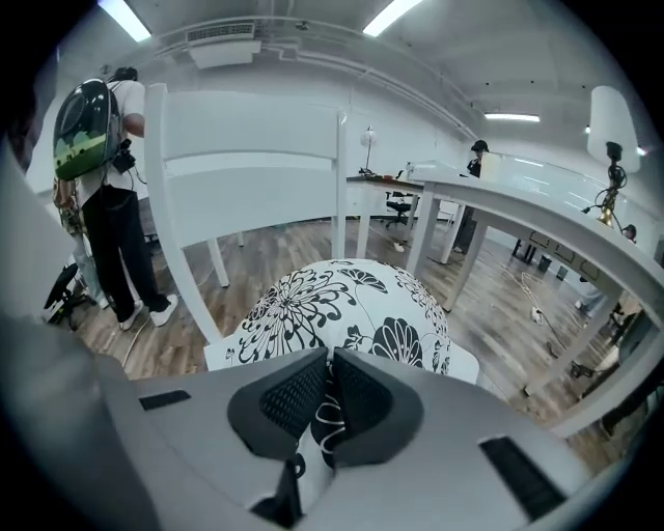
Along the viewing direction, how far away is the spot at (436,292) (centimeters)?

I'd say 108.5cm.

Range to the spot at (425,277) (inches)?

The depth is 50.6in.

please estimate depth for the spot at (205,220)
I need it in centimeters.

I'd estimate 18.1cm.

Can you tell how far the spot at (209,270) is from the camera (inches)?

Close to 46.4in.

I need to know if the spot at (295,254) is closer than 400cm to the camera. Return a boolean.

true

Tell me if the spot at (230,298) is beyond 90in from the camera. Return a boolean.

false

